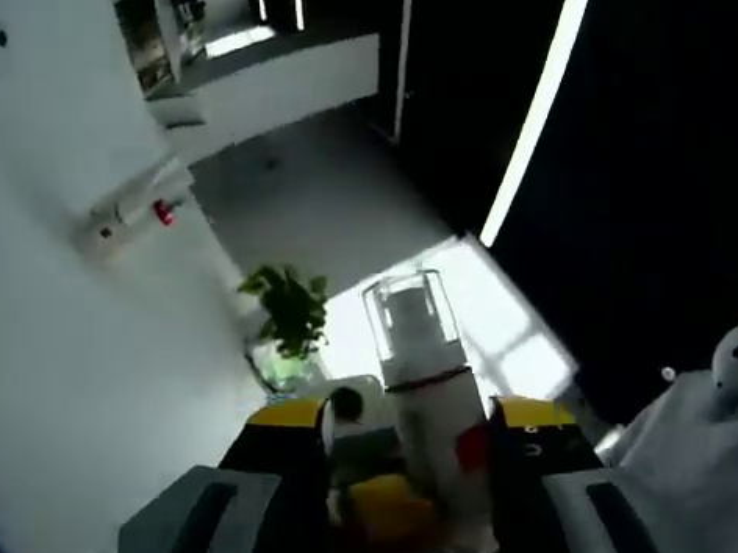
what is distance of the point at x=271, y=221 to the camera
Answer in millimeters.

The camera is 3050 millimeters from the point at x=271, y=221.

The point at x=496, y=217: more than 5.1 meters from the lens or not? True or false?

false

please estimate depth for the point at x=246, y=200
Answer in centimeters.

Depth: 313.9 centimeters.

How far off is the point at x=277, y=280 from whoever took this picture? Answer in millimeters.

Close to 1210 millimeters.

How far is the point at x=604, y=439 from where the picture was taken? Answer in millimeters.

Its depth is about 2180 millimeters.

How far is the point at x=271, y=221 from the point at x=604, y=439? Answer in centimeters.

I'd say 374.0 centimeters.

